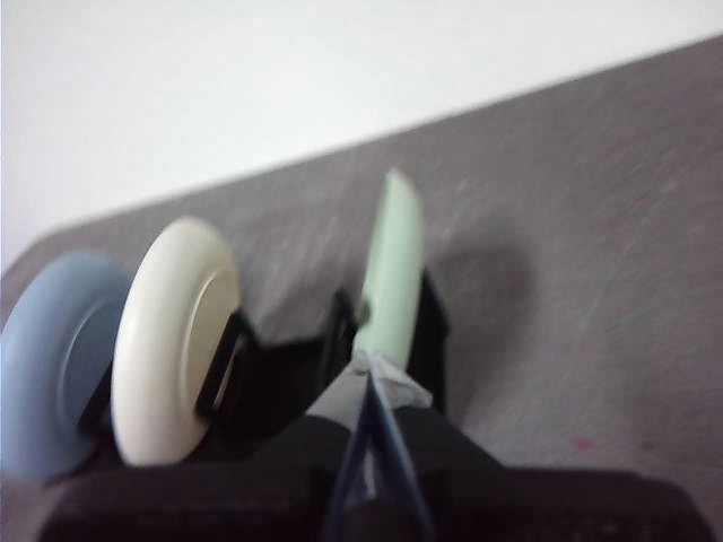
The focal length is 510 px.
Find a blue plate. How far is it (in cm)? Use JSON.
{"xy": [61, 328], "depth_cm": 40.3}
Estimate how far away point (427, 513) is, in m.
0.070
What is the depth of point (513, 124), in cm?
64.6
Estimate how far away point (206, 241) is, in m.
0.389
